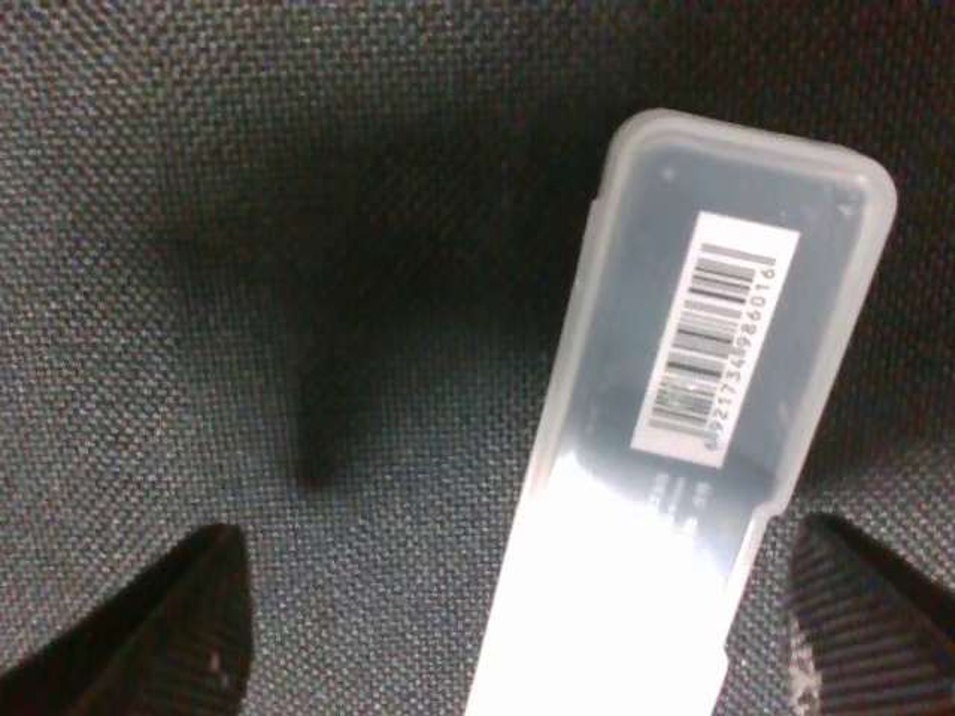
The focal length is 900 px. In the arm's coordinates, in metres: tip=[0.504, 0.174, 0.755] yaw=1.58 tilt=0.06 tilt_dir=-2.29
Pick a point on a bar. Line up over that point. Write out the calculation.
Bar: at (716, 375)
Where the gripper would land: (511, 528)
Gap right in the image ≈ 0.028 m
Gap up in the image ≈ 0.026 m
Image right, in the arm's axes = (cos(yaw), sin(yaw)) = (cos(1.58), sin(1.58)) = (-0.009, 1.000)
Image up, in the arm's axes = (-sin(yaw), cos(yaw)) = (-1.000, -0.009)
Move = gap right × image right + gap up × image up = 0.028 × (-0.009, 1.000) + 0.026 × (-1.000, -0.009) = (-0.026, 0.028) m
New position = tip + move = (0.504, 0.174) + (-0.026, 0.028) = (0.478, 0.202) m
Distance to move = √((-0.026)² + 0.028²) = 0.038 m
Already lined up (within 0.02 m)? 0.038 ≥ 0.02, so no
